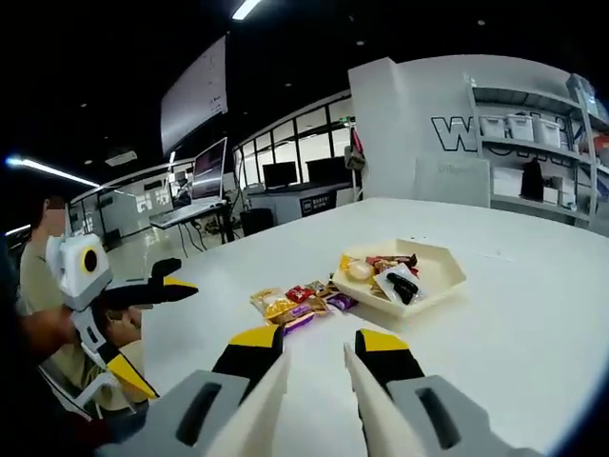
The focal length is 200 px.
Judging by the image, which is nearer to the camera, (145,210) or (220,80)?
(220,80)

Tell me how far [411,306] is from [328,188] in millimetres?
2385

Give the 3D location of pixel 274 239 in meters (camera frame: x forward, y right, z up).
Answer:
(0.607, -0.128, -0.002)

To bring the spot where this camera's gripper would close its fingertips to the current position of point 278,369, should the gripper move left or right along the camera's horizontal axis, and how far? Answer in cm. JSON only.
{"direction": "left", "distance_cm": 2.6}

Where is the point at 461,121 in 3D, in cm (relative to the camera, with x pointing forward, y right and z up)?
(165.5, 178.8, 144.2)

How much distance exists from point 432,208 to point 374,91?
231.0 centimetres

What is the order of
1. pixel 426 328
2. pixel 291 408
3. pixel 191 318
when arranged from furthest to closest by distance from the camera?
pixel 191 318 → pixel 426 328 → pixel 291 408

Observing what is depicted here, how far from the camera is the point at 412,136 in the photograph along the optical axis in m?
2.131

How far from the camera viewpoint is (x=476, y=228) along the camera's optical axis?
1.555 ft

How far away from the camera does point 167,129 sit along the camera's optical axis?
665 millimetres

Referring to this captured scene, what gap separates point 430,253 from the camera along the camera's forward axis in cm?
33.5

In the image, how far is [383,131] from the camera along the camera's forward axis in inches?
89.21

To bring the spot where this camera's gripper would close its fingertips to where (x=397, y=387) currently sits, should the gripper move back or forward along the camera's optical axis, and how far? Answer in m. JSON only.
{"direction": "back", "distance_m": 0.073}

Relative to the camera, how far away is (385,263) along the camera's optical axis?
0.325 meters

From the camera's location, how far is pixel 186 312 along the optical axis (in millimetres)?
273

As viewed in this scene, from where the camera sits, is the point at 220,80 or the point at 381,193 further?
the point at 381,193

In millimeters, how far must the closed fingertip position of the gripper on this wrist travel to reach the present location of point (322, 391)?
87

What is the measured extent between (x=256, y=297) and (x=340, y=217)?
54.7 centimetres

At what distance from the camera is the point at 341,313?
25.5 cm

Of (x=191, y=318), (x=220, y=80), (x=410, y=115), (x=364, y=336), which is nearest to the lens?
(x=364, y=336)

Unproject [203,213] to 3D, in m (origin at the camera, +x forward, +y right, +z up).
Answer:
(0.628, -0.401, 0.089)

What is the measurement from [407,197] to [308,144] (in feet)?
8.387

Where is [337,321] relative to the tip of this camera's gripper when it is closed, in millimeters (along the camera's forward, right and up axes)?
(114, 16, -51)

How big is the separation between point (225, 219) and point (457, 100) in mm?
2809

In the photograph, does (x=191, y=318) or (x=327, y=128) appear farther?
(x=327, y=128)

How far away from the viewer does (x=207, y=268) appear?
44.3 centimetres

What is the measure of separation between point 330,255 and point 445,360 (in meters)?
0.326
